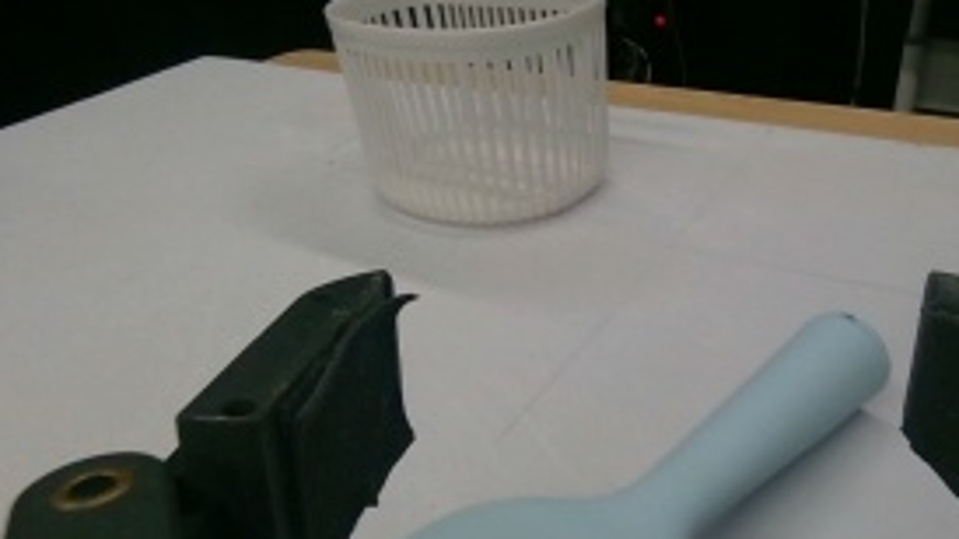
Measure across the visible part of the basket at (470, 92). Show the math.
Real size: about 12.1 cm
Edges: (350, 93), (602, 21)
Apparent size = sqrt((602 - 350)^2 + (93 - 21)^2) = 262 px
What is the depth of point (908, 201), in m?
0.352
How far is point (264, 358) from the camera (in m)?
0.078
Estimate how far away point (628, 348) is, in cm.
27.6
